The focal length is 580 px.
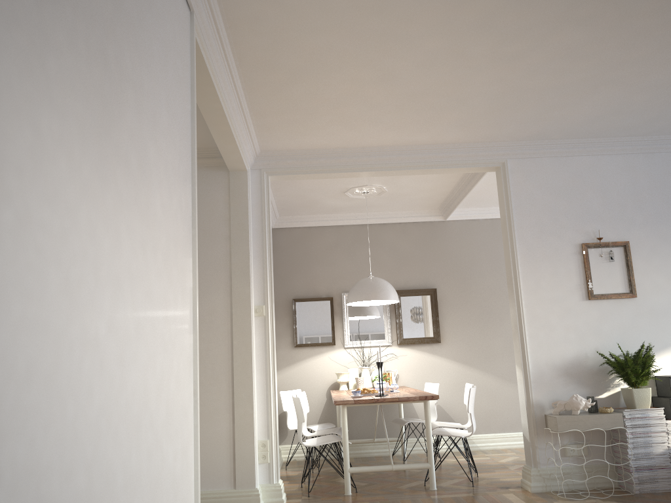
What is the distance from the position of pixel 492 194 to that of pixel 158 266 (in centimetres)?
507

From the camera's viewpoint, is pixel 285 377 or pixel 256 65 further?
pixel 285 377

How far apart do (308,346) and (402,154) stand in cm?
275

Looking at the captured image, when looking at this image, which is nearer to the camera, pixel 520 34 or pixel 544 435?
pixel 520 34

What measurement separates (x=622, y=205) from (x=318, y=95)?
9.15 feet

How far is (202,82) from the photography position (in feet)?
10.6

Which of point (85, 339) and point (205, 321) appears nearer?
point (85, 339)

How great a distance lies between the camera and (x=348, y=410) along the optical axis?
6590 millimetres

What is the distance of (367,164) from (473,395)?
216 cm

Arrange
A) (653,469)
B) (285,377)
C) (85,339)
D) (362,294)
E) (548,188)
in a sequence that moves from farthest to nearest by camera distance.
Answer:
(285,377) → (362,294) → (548,188) → (653,469) → (85,339)

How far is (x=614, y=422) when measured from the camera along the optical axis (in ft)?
13.9

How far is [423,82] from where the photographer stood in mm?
3727

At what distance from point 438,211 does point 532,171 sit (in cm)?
209

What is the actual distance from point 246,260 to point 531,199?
2405 millimetres

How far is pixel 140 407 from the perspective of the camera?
1682mm

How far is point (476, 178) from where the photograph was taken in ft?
18.1

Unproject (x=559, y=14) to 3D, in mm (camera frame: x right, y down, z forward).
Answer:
(1179, -1293, 3052)

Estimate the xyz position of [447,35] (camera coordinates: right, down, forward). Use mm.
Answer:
(617, -1239, 3190)

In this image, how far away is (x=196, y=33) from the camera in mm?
2790

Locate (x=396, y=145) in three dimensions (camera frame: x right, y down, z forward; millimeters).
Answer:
(506, -949, 4795)

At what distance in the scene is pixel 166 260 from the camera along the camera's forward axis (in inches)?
80.8

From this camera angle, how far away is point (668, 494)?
4.14 metres

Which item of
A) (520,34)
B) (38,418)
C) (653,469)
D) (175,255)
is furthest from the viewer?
(653,469)
